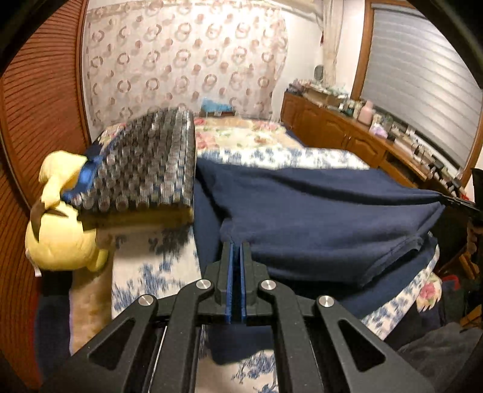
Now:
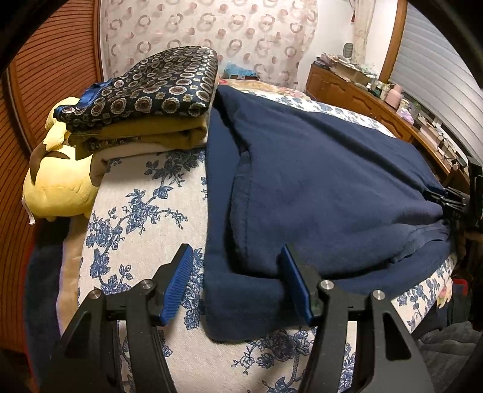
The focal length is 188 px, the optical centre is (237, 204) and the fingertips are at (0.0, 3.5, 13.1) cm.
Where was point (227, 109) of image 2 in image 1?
[206, 182]
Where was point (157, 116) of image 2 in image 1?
[153, 211]
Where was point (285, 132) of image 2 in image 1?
[257, 196]
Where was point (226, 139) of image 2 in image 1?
[208, 208]
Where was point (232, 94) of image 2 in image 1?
[209, 167]
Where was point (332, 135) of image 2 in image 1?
[302, 188]
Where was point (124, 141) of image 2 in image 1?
[127, 222]
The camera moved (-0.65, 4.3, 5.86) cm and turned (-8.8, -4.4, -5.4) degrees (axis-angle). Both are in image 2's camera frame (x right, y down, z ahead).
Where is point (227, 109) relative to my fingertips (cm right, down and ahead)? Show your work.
Same point in image 1: (206, 182)
Lens distortion: too large to triangulate
Depth ≈ 21.5 cm
Right of the camera ≈ -1.2 cm
Down from the camera ≈ -11.9 cm
From the fingertips = (right, down, depth) - fingertips = (-1.2, -11.9, 21.5) - (0.0, 3.5, 13.1) = (-1.2, -15.4, 8.4) cm
Between the fingers? no
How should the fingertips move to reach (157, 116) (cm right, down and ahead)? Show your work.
Same point in image 1: (153, 211)
Lens distortion: too large to triangulate
Depth ≈ 13.8 cm
Right of the camera ≈ -6.9 cm
Down from the camera ≈ -7.5 cm
From the fingertips = (right, down, depth) - fingertips = (-6.9, -7.5, 13.8) - (0.0, 3.5, 13.1) = (-6.9, -11.0, 0.7) cm
Between the fingers? no
